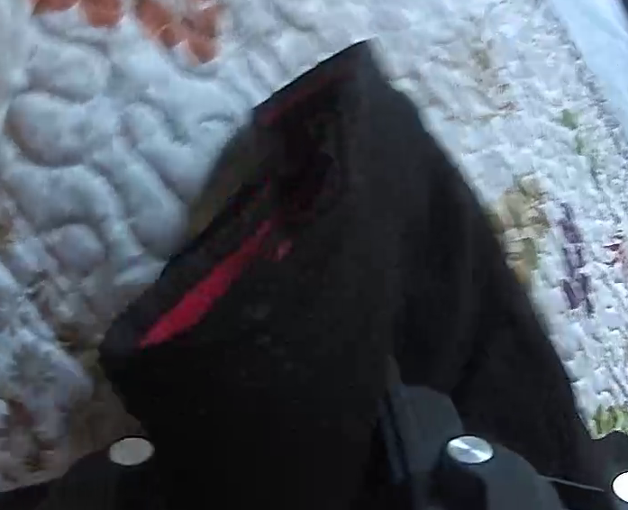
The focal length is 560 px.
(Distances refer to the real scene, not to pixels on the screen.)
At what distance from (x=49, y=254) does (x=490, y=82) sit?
1.012 feet

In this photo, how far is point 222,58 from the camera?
19.1cm

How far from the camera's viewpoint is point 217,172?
0.578ft

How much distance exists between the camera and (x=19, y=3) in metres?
0.139

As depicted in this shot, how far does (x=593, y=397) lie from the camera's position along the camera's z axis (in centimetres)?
33.7

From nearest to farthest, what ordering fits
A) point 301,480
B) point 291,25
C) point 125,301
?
1. point 301,480
2. point 125,301
3. point 291,25

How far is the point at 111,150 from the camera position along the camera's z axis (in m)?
0.153

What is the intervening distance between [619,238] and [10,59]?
19.98 inches

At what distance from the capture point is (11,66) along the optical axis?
13.6 cm

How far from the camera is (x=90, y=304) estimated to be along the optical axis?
0.140 meters

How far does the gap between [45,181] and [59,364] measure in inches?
1.96

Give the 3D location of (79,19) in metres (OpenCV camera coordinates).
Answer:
(-0.075, -0.074, 0.153)

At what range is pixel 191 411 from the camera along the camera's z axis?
102 millimetres

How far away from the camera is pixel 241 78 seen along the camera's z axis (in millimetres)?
195

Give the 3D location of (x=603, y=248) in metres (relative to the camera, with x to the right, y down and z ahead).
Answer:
(0.243, -0.001, 0.420)

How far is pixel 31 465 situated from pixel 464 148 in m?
0.257

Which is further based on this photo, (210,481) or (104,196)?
(104,196)

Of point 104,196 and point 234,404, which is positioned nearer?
point 234,404

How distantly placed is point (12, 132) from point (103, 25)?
51 mm

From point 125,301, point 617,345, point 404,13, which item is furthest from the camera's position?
point 617,345

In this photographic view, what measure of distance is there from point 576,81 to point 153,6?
501 mm

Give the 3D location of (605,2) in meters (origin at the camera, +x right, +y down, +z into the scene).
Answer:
(0.559, -0.464, 0.863)

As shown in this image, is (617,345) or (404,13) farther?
(617,345)
